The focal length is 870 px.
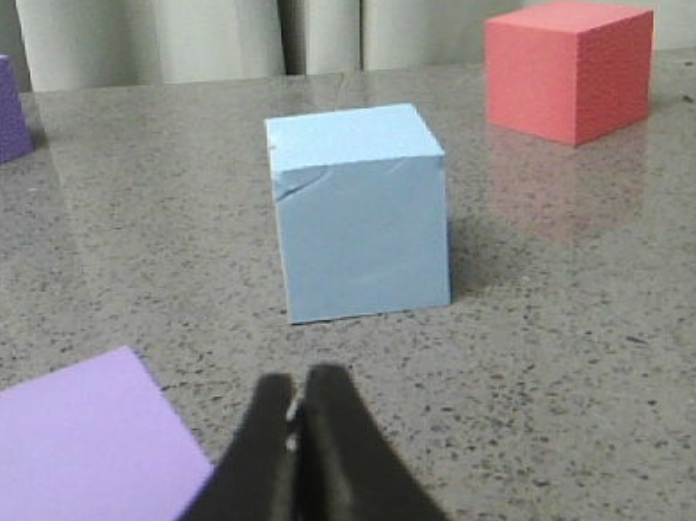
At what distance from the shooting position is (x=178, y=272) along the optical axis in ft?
1.197

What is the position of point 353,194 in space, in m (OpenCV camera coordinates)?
(0.002, -0.023, 0.304)

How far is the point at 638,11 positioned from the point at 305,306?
0.260 metres

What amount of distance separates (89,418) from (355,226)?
5.80 inches

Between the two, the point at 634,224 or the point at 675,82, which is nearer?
the point at 634,224

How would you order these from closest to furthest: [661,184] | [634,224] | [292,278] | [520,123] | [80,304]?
[292,278]
[80,304]
[634,224]
[661,184]
[520,123]

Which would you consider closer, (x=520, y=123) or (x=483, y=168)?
(x=483, y=168)

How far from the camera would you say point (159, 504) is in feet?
0.514

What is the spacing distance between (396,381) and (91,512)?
0.143m

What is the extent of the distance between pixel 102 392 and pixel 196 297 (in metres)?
0.158

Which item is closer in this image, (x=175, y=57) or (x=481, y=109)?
(x=481, y=109)

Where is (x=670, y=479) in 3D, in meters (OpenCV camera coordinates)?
(0.083, 0.056, 0.239)

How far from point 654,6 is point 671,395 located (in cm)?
41.0

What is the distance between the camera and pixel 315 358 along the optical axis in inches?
11.90

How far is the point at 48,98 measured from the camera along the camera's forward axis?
2.053 ft

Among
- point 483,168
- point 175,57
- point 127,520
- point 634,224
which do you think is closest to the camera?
point 127,520

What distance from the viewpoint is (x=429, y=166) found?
30.2 centimetres

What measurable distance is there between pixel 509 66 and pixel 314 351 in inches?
9.27

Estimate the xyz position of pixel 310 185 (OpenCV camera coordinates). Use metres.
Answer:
(-0.013, -0.026, 0.300)

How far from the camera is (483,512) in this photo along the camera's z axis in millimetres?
232

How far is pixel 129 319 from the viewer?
0.334m

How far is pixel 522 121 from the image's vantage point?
0.477m

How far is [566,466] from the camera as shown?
0.805 ft
